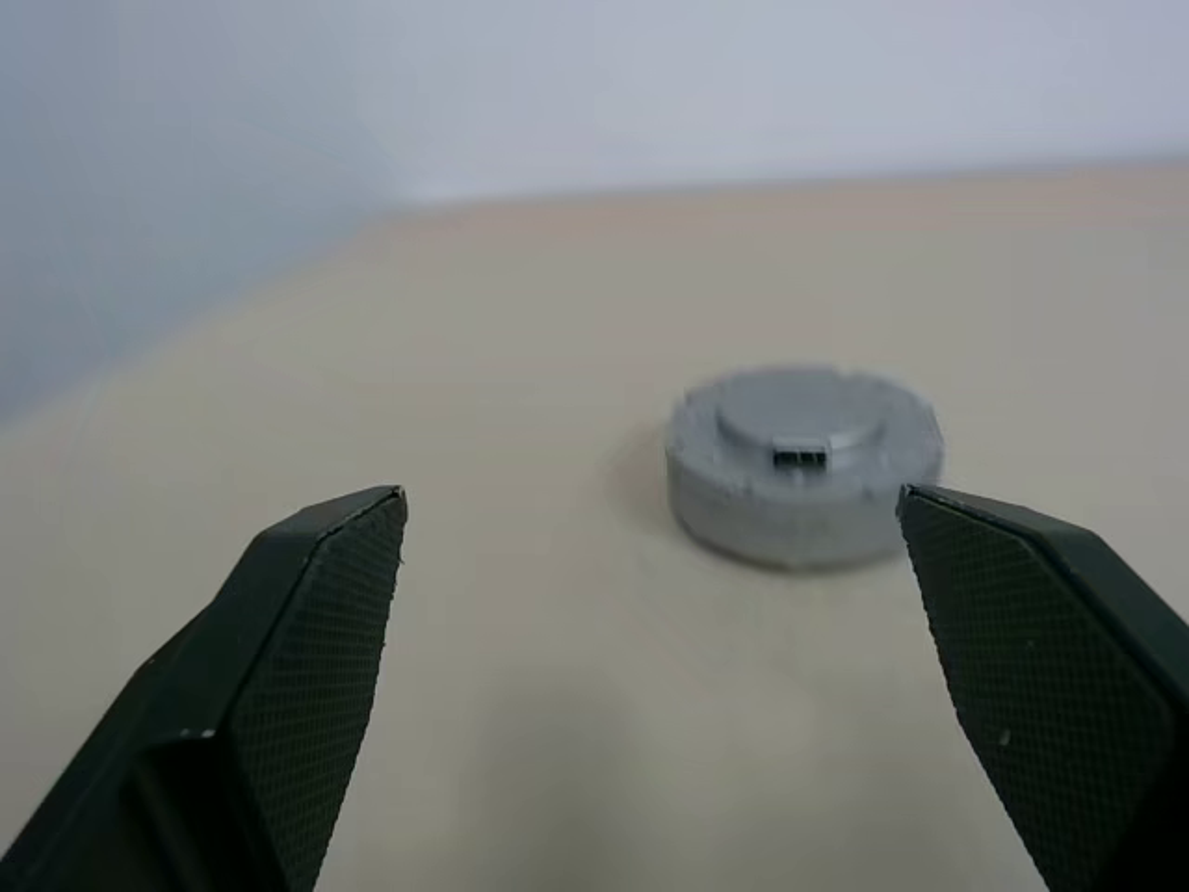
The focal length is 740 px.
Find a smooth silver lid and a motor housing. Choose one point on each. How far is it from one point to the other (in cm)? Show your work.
Smooth silver lid: at (803, 411), depth ≈ 20.9 cm
Motor housing: at (803, 506), depth ≈ 18.8 cm
Difference in the image plane ≈ 2.6 cm
Depth difference = 20.9 - 18.8 = 2.1 cm
Straight-line distance = sqrt(difference in the image plane^2 + depth difference^2) = sqrt(2.6^2 + 2.1^2) = 3.3 cm
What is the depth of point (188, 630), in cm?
6.3
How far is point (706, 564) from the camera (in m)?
0.206
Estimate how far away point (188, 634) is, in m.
0.063
